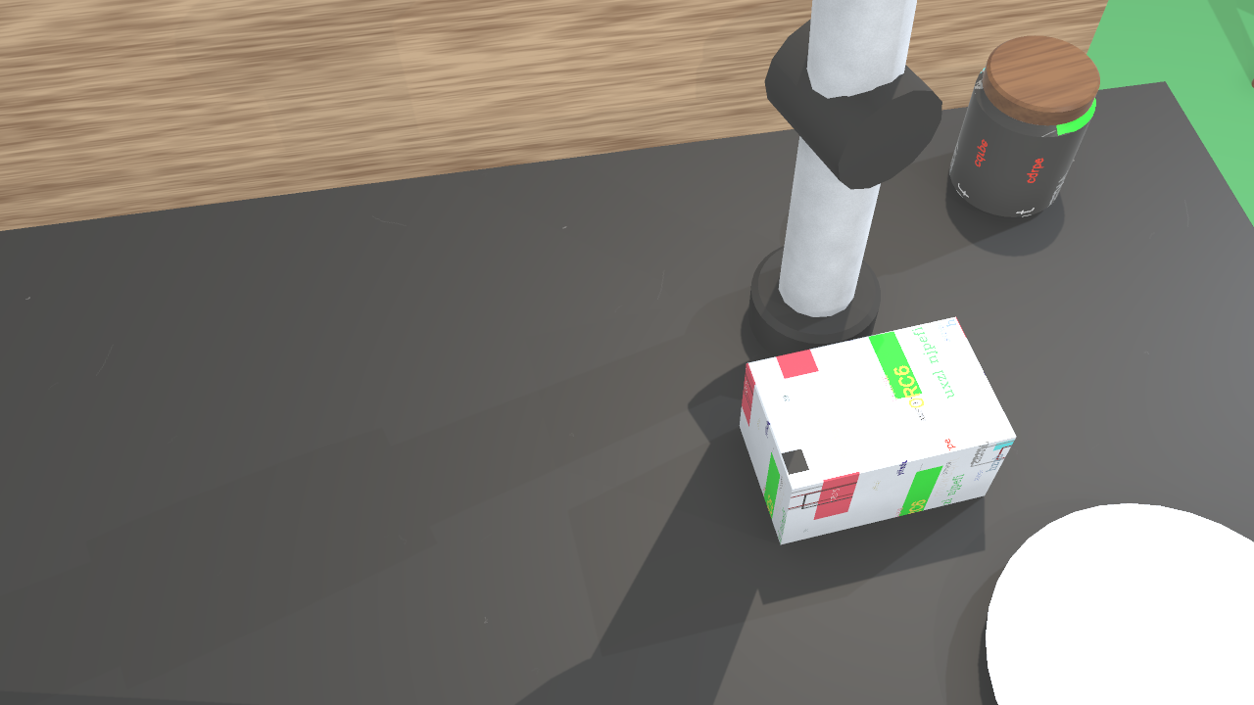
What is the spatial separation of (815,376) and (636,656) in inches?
7.05

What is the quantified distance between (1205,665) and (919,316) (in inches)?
10.05

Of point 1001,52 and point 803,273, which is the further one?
point 1001,52

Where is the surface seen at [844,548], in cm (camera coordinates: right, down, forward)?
(12.2, 11.1, 62.2)

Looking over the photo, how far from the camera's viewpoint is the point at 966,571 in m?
0.613

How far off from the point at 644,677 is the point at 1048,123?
1.343 ft

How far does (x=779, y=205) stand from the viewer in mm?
764

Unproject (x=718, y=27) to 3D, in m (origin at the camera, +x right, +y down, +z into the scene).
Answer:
(0.072, -0.255, 0.869)

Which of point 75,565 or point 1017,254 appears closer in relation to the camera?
point 75,565

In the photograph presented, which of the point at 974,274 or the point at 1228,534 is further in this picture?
the point at 974,274

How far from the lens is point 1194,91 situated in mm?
1658

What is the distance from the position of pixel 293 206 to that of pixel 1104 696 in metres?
0.593

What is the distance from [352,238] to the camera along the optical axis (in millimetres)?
759

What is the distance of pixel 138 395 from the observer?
2.273 ft

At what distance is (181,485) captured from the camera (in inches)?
25.85

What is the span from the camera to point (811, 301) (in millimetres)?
656

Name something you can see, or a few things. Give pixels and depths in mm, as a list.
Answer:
- box (872, 429): 583 mm

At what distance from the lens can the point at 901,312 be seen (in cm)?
71.1
